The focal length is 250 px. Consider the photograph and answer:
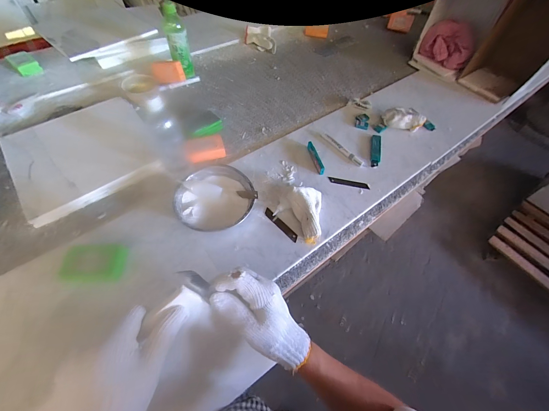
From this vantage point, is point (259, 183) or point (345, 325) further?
point (345, 325)

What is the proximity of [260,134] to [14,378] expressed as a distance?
0.673m

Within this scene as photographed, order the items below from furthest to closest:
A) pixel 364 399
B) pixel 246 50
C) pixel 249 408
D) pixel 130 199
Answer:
pixel 246 50 > pixel 130 199 > pixel 249 408 > pixel 364 399

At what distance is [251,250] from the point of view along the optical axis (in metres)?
0.505

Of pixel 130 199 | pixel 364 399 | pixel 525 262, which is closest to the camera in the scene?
pixel 364 399

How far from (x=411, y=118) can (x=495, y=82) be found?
481 millimetres

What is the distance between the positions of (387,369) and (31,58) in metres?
1.794

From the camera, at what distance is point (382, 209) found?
59.0cm

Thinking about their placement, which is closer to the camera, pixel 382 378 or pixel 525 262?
pixel 382 378

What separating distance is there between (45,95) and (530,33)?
4.907 feet

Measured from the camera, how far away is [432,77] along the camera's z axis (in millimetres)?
905

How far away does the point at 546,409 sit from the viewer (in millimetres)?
1127

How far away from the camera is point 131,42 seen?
2.747 ft

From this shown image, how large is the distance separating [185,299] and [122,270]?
0.279 metres

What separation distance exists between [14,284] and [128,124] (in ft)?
1.409

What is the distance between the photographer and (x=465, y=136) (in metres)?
0.734

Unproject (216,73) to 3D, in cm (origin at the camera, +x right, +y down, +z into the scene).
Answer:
(-20.3, -46.1, 87.0)

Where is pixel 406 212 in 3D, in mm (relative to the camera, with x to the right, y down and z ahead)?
(703, 39, 1323)

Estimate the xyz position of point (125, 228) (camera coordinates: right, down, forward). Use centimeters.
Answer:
(-31.3, 4.8, 52.0)

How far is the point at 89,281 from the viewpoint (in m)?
0.457

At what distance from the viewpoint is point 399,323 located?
1189 millimetres

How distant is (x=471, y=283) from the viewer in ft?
4.300

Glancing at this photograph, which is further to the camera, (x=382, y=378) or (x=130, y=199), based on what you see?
(x=382, y=378)
